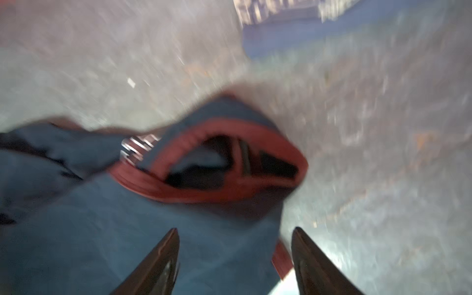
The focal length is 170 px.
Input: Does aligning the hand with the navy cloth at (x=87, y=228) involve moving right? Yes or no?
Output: No.
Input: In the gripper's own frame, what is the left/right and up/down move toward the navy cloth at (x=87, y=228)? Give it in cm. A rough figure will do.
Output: 17 cm to the left, 8 cm down.
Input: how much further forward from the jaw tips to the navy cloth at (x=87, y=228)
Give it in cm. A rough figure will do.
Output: 7 cm.
